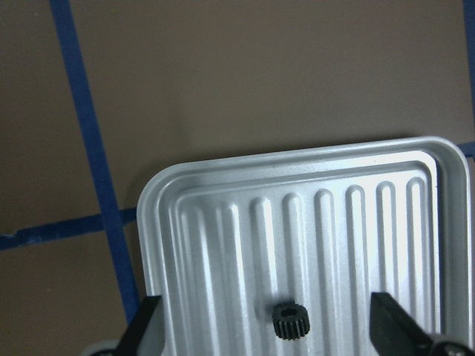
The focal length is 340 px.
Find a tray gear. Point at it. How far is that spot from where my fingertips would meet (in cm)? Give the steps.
Where the fingertips would meet: pixel (265, 304), depth ≈ 16.0 cm
Tray gear: pixel (290, 320), depth ≈ 19.7 cm
Forward = object depth - fingertip depth = 19.7 - 16.0 = 3.7 cm
Right of the fingertips ≈ 1.7 cm
Down from the fingertips ≈ 2.3 cm
Straight-line distance = sqrt(forward^2 + right^2 + down^2) = sqrt(3.7^2 + 1.7^2 + 2.3^2) = 4.7 cm
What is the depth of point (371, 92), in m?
0.209
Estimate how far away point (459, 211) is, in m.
0.215
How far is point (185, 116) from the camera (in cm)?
19.6
